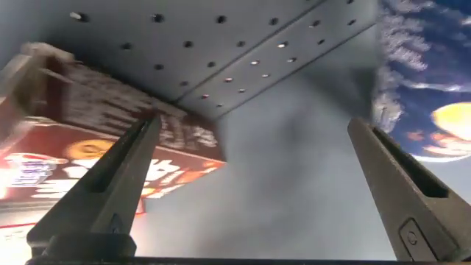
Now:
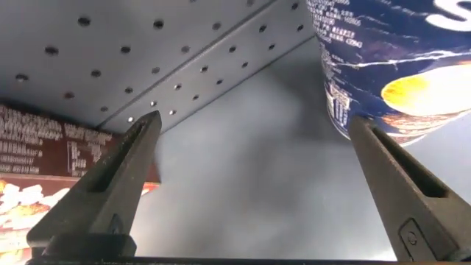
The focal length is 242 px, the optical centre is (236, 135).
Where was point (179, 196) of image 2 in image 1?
[246, 175]
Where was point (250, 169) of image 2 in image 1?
[323, 148]
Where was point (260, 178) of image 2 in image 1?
[334, 157]
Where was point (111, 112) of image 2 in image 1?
[190, 87]
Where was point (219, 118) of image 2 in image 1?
[288, 98]
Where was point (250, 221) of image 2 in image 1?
[324, 200]
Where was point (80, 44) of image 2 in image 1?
[184, 12]
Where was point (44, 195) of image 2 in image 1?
hidden
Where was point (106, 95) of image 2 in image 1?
[190, 68]
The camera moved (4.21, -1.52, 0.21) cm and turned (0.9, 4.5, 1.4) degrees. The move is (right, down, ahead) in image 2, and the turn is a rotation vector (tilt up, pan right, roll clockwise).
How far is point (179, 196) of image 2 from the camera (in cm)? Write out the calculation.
In image 1: (246, 175)
Lens distortion: small
Corrected for the turn = (246, 175) rotated by (-0.9, -4.5, -1.4) degrees = (228, 179)
Disparity in x = 228 - 179 = 49 px
Pixels from centre = 228 - 236 = -8 px
Depth = (focal length * move right - pixels from centre * move ahead) / disparity = (242 * 4.21 - (-8) * 0.21) / 49 = (1018.82 - (-1.68)) / 49 = 1020.5 / 49 = 20.8 cm
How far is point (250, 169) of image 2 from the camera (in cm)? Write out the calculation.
In image 1: (323, 148)
Lens distortion: small
Corrected for the turn = (323, 148) rotated by (-0.9, -4.5, -1.4) degrees = (302, 150)
Disparity in x = 302 - 250 = 52 px
Pixels from centre = 302 - 236 = 66 px
Depth = (focal length * move right - pixels from centre * move ahead) / disparity = (242 * 4.21 - 66 * 0.21) / 52 = (1018.82 - 13.86) / 52 = 1004.96 / 52 = 19.3 cm
